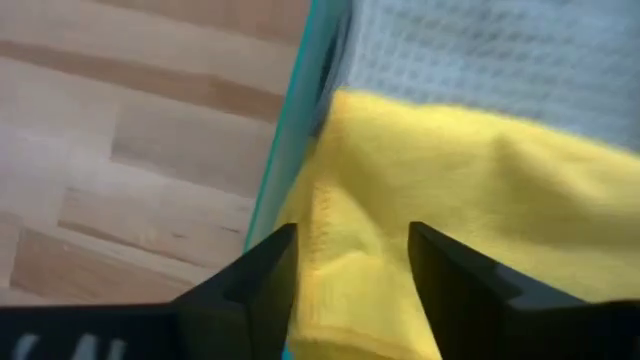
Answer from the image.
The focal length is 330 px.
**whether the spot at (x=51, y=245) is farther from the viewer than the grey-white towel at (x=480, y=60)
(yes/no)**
Yes.

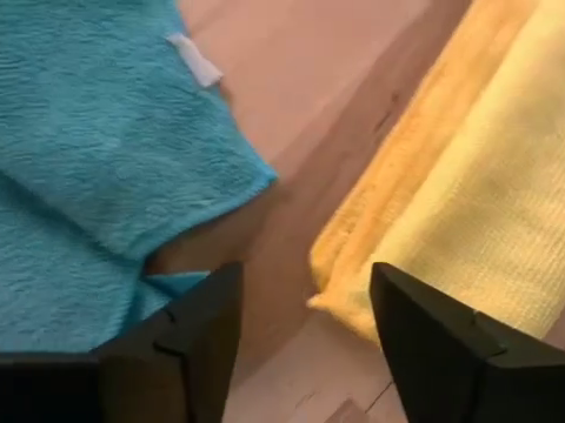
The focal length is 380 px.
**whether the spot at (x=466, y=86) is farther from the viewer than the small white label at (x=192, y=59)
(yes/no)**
No.

